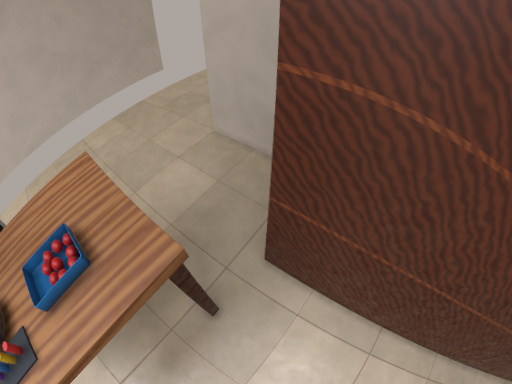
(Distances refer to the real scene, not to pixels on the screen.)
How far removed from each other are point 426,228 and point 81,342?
0.924m

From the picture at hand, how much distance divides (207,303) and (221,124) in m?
1.601

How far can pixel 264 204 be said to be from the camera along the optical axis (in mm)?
1592

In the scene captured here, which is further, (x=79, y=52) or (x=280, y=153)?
(x=79, y=52)

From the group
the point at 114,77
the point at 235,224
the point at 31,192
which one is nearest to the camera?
the point at 235,224

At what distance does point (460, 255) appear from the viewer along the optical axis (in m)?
0.443

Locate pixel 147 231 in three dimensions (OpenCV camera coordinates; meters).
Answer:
(-0.285, 0.104, 0.541)

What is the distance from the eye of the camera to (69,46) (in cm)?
192.9

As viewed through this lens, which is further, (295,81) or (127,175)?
(127,175)

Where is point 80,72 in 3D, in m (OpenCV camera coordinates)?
(-2.620, -1.784, 2.310)

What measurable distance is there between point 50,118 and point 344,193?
3.832 metres

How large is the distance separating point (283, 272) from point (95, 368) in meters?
1.339

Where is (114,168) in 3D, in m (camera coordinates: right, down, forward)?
(-1.346, -0.224, 1.850)

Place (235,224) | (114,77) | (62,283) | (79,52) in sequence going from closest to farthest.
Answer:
(62,283), (235,224), (79,52), (114,77)

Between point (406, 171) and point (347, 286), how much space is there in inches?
27.83

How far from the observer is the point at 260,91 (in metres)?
1.521

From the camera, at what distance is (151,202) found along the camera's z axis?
159.8 cm

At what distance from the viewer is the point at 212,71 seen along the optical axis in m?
1.646

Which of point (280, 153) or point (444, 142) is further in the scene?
point (280, 153)

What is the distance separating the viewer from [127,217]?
1.860 feet

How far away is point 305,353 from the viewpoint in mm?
960

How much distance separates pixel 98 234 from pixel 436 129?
86.4cm

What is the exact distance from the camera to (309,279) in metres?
1.133
